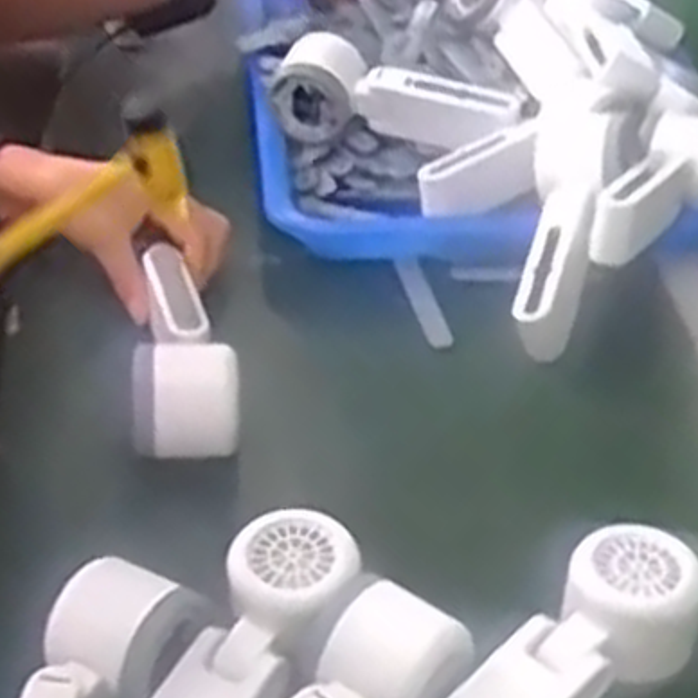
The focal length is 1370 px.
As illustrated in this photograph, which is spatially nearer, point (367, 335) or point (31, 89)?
point (367, 335)

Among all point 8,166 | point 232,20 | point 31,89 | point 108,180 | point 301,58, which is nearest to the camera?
point 108,180

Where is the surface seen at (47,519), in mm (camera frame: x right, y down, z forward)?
(-154, 87, 693)

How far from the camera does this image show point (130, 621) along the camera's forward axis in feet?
1.86

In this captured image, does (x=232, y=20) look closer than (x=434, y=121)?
No

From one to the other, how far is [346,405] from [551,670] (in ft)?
0.92

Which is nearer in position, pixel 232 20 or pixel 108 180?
pixel 108 180

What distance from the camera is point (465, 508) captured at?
2.699 ft

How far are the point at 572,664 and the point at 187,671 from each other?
16.3 centimetres

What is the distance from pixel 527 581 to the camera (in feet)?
2.72

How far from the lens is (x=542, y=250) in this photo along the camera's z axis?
80.9cm

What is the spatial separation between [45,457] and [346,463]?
193 mm

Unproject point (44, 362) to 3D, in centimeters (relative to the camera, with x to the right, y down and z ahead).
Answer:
(-17.7, 0.8, 79.3)

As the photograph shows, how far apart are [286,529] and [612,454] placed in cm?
29.1

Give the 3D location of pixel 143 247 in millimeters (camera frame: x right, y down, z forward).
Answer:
(-123, -60, 824)

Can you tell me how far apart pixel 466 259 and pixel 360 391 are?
120 millimetres

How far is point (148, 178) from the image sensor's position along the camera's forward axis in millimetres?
767

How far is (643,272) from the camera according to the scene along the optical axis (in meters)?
0.82

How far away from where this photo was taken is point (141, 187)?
0.78m

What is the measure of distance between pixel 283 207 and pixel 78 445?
265mm

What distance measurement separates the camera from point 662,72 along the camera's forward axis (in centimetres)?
93.7

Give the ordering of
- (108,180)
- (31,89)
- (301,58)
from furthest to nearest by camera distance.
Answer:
(31,89) → (301,58) → (108,180)

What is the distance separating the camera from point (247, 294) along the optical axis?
83.5cm
